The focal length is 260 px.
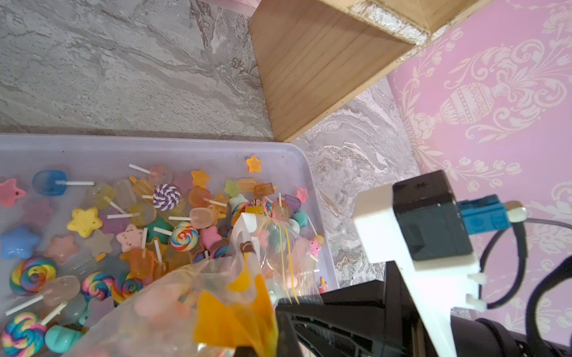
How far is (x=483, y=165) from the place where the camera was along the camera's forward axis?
588mm

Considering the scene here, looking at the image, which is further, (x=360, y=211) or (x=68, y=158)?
(x=68, y=158)

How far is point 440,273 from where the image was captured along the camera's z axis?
122 mm

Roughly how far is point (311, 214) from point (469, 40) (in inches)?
20.93

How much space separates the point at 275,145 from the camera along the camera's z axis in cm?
35.6

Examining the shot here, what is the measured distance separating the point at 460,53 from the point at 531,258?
0.42 metres

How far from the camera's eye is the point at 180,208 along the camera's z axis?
250mm

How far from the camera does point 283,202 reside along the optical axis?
13.29 inches

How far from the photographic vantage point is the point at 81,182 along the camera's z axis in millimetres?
213

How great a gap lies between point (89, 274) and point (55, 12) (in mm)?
245

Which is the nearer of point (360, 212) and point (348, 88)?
point (360, 212)

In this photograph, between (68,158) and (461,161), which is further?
(461,161)

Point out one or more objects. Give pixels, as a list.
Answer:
- ziploc bag (149, 324)

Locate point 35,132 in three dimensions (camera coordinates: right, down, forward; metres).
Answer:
(-0.219, -0.038, 0.211)

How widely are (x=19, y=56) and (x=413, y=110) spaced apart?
0.73 meters

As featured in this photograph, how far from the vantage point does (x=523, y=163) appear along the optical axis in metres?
0.54

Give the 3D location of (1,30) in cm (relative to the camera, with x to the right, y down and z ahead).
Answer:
(-25.4, -12.4, 21.4)

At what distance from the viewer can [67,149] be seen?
0.696 ft
